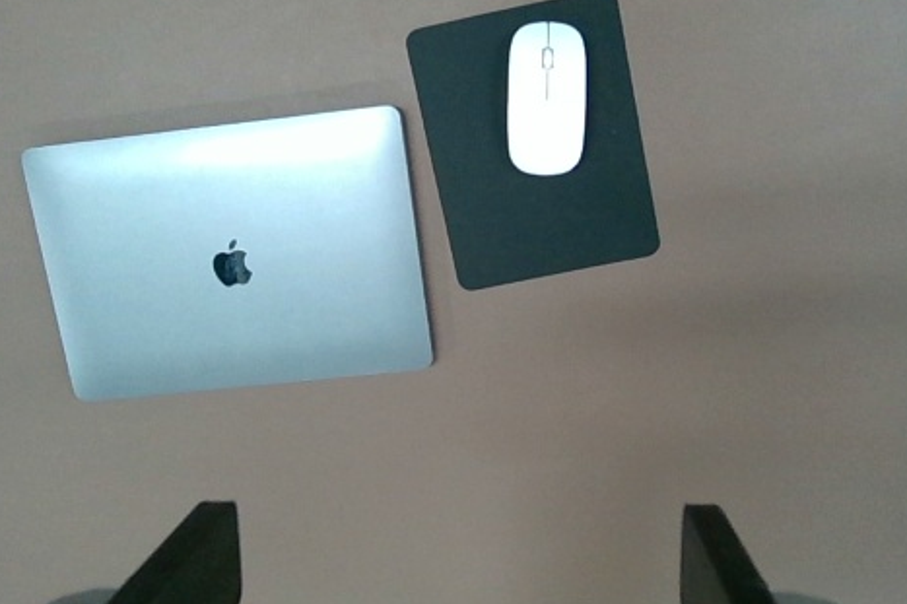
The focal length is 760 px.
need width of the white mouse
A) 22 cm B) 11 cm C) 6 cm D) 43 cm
C)
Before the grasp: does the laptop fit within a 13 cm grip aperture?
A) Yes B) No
B)
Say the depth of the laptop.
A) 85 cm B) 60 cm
B)
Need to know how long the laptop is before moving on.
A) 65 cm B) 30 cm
B)
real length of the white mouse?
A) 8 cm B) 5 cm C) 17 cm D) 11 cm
D)
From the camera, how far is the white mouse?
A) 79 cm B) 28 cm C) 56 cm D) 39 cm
C)
